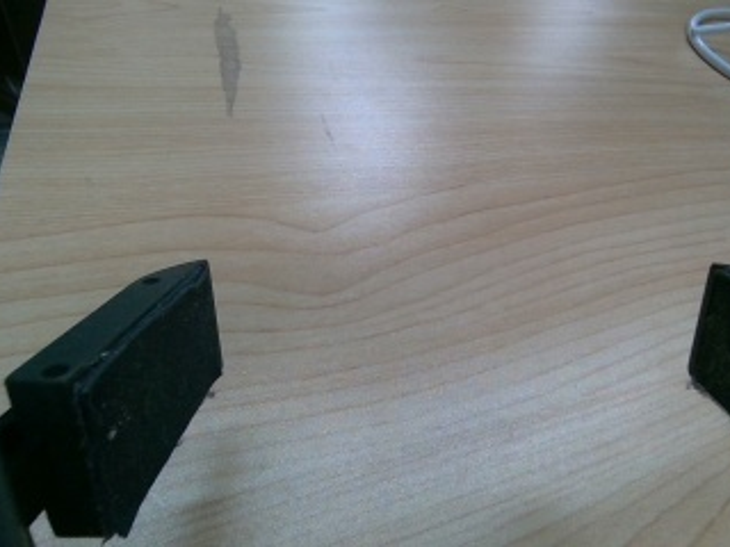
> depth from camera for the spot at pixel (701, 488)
about 4.5 inches
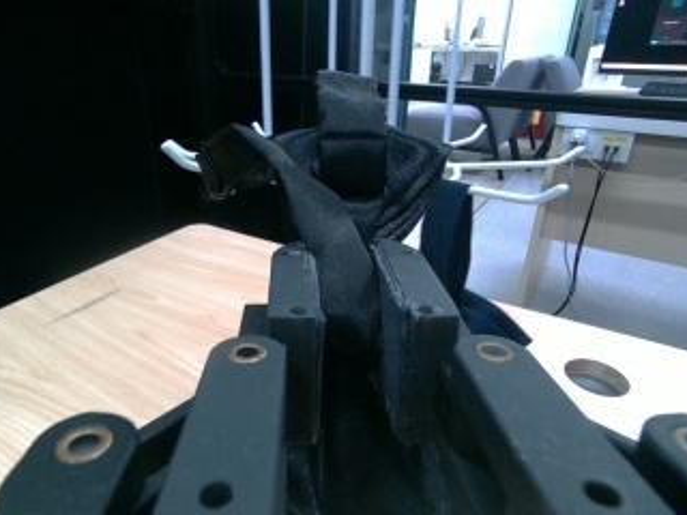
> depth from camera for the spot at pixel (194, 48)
about 53.9 inches
